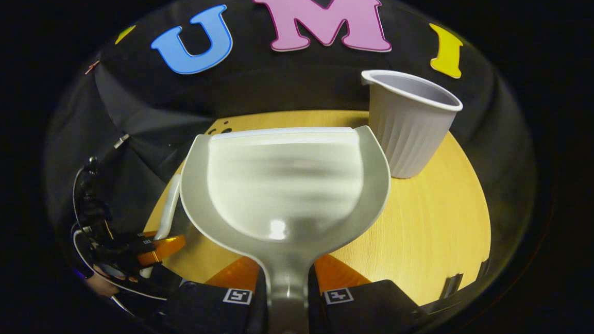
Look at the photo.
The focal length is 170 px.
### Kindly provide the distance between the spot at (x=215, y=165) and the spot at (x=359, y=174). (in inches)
roughly 6.4in

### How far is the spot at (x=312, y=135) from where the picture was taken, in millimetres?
Maybe 180mm.

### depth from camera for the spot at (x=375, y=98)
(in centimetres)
Roughly 28.7cm.

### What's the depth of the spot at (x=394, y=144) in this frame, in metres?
The spot at (x=394, y=144) sits about 0.310m away.

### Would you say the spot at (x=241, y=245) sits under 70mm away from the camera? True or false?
False

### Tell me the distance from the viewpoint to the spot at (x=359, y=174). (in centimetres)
I'd estimate 16.7cm.

